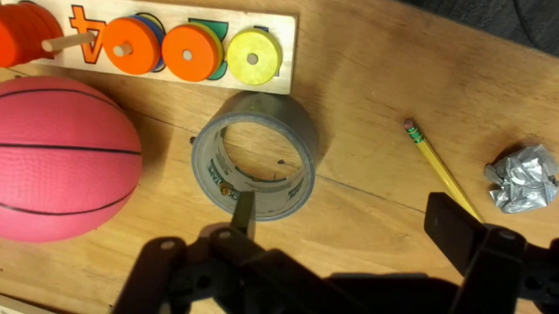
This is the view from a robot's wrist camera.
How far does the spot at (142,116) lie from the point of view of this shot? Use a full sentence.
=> The depth of the spot at (142,116) is 27.7 cm.
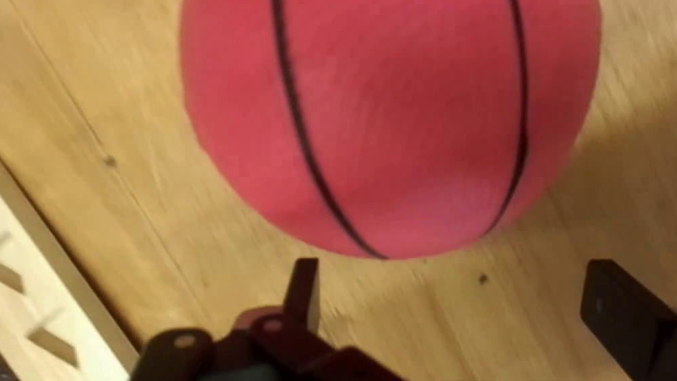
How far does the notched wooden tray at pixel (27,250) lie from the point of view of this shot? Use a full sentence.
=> The depth of the notched wooden tray at pixel (27,250) is 26.8 cm.
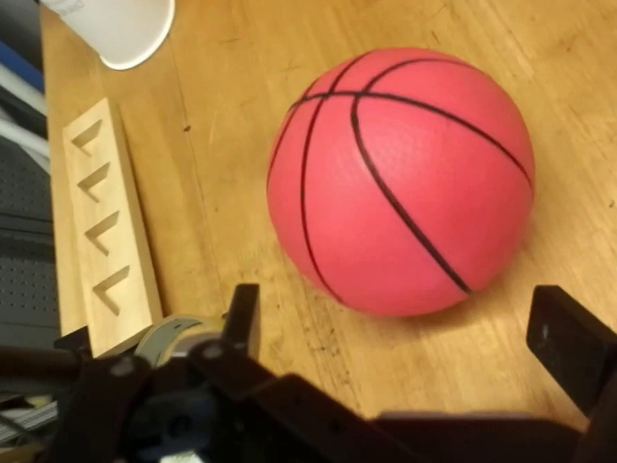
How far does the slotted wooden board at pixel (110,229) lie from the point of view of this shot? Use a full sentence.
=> The depth of the slotted wooden board at pixel (110,229) is 37.8 cm.
